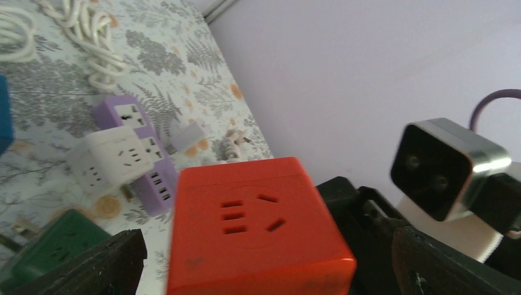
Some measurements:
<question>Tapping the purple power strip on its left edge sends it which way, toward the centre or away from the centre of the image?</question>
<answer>toward the centre</answer>
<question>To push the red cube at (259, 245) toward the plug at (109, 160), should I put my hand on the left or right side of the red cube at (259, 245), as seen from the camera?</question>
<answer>right</answer>
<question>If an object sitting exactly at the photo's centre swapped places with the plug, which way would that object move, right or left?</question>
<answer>left</answer>
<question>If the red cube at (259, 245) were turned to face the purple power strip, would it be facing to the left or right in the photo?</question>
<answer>left</answer>
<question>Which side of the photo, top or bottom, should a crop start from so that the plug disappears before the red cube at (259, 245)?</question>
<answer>top</answer>
